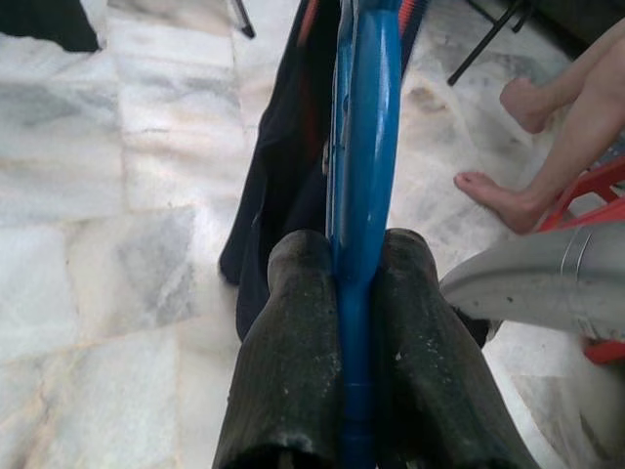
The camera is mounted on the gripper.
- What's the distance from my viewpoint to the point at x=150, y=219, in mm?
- ~805 millimetres
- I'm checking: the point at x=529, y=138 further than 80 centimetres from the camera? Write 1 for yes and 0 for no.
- 1
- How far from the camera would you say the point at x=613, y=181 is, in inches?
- ~37.8 inches
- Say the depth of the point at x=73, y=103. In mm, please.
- ~872 millimetres
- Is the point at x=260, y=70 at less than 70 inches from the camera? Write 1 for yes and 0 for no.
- 1
